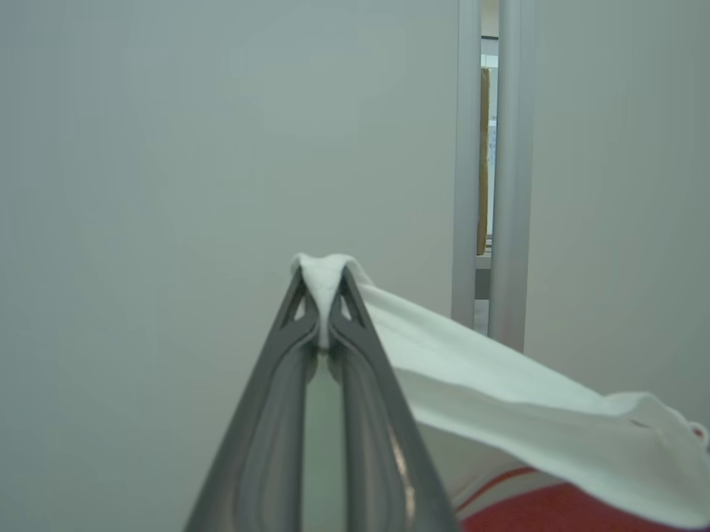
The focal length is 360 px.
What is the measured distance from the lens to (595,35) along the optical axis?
1.439 ft

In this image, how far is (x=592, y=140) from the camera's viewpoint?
0.44 m

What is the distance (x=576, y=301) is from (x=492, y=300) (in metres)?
0.09

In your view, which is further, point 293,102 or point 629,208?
point 629,208

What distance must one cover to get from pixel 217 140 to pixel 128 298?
0.674ft

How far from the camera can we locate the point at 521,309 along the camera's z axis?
439mm

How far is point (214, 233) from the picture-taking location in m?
0.39

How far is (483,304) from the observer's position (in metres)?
0.44

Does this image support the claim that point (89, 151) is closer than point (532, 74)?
Yes

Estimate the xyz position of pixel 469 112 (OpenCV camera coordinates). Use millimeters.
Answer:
(129, -175, 422)

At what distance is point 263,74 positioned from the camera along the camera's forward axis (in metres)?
0.39

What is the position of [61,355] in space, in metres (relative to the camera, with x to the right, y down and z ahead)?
(-0.332, 0.103, 0.369)

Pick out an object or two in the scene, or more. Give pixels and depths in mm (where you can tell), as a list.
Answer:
- garment (502,399)
- metal post (510,185): 437 mm

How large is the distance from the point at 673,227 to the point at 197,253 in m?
0.56

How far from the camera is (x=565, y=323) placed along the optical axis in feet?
1.45

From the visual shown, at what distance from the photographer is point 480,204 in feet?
1.44

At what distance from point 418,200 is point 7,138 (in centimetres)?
47.3
